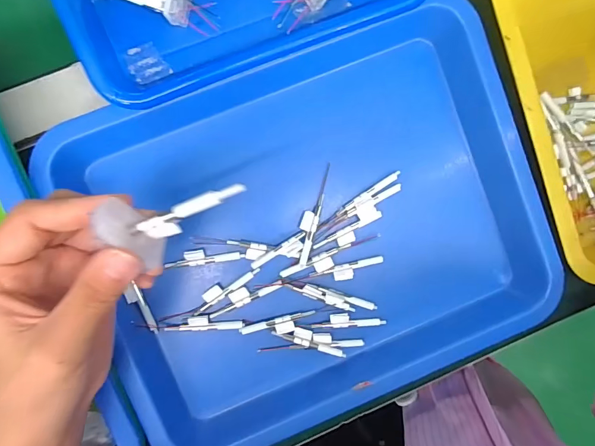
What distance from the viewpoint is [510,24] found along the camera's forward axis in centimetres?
28.2

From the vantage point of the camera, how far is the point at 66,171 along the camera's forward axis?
0.265 meters

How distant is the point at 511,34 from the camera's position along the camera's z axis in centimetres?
28.1

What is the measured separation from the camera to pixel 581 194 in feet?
1.044

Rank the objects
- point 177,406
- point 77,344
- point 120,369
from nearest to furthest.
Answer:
1. point 77,344
2. point 120,369
3. point 177,406

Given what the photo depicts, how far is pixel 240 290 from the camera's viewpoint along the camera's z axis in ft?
0.970

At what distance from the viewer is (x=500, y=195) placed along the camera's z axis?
1.006 ft

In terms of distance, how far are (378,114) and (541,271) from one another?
17.6 cm

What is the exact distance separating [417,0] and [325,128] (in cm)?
10.8

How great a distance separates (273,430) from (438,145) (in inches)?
10.13

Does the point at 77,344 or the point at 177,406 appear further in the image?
the point at 177,406

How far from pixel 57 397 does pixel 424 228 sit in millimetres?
264

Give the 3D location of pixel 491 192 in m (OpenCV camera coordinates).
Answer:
(0.156, -0.025, 0.311)

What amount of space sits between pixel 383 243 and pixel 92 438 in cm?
25.5

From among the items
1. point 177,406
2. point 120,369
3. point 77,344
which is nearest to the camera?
point 77,344

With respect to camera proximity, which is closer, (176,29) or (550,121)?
(176,29)

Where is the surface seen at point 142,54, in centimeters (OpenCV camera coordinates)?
(-11.0, -11.9, 27.4)

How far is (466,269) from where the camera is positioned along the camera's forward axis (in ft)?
1.052

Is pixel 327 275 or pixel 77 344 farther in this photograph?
pixel 327 275

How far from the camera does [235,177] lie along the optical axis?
30.3 centimetres

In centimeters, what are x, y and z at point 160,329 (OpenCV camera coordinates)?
(-10.5, 8.2, 29.3)

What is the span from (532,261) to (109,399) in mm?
328

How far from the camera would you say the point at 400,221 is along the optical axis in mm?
307
